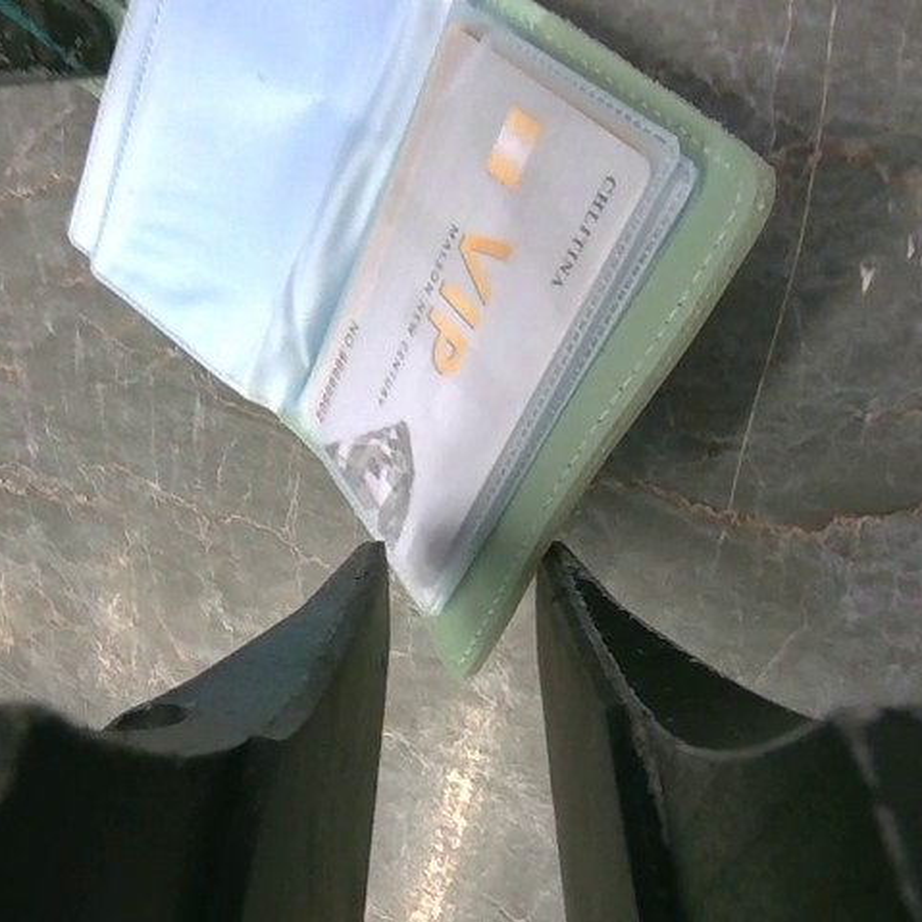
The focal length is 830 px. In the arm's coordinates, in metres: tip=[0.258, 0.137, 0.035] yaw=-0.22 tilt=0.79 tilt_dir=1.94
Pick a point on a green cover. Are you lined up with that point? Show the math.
Green cover: at (711, 239)
Spot straight below the gripper: (462, 558)
Offset right in the image ~ 0.041 m
Offset up in the image ~ 0.055 m
Image right, in the arm's axes = (cos(yaw), sin(yaw)) = (cos(-0.22), sin(-0.22)) = (0.976, -0.218)
Image up, in the arm's axes = (-sin(yaw), cos(yaw)) = (0.218, 0.976)
Move = offset right * image right + offset up * image up = 0.041 * (0.976, -0.218) + 0.055 * (0.218, 0.976) = (0.052, 0.045) m
Goal = tip + move = (0.258, 0.137) + (0.052, 0.045) = (0.310, 0.182) m
Distance to move = sqrt(0.052**2 + 0.045**2) = 0.069 m
Lined up (within 0.02 m)? 0.069 >= 0.02, so no
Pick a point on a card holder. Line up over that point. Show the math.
Card holder: at (410, 206)
Spot straight below the gripper: (462, 558)
Offset right in the image ~ -0.017 m
Offset up in the image ~ 0.061 m
Image right, in the arm's axes = (cos(yaw), sin(yaw)) = (cos(-0.22), sin(-0.22)) = (0.976, -0.218)
Image up, in the arm's axes = (-sin(yaw), cos(yaw)) = (0.218, 0.976)
Move = offset right * image right + offset up * image up = -0.017 * (0.976, -0.218) + 0.061 * (0.218, 0.976) = (-0.003, 0.063) m
Goal = tip + move = (0.258, 0.137) + (-0.003, 0.063) = (0.255, 0.200) m
Distance to move = sqrt((-0.003)**2 + 0.063**2) = 0.063 m
Lined up already (within 0.02 m)? 0.063 >= 0.02, so no
